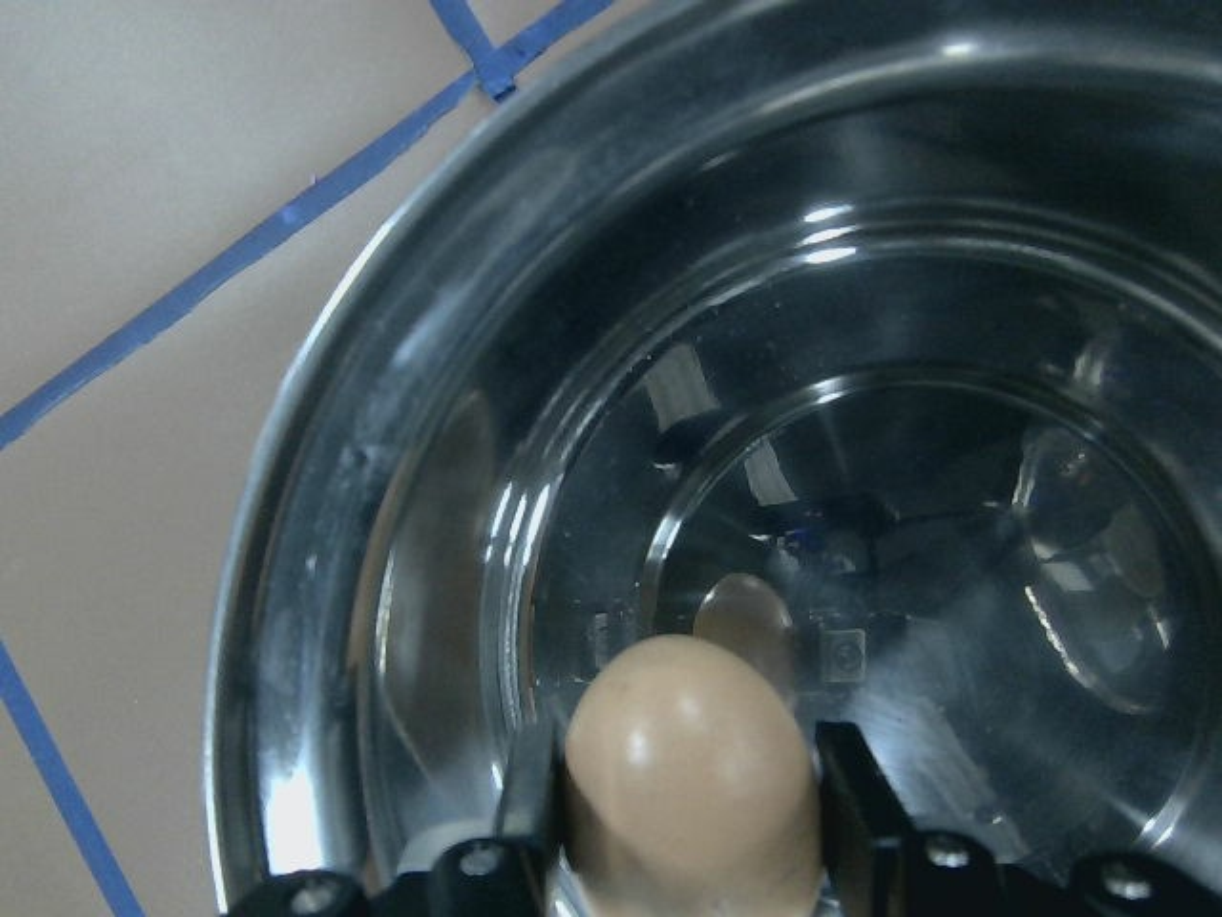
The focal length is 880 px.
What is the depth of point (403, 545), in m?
0.158
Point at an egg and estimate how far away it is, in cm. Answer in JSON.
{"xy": [690, 768], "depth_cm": 13.3}
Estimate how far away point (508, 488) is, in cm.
18.7
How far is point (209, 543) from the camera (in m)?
0.278
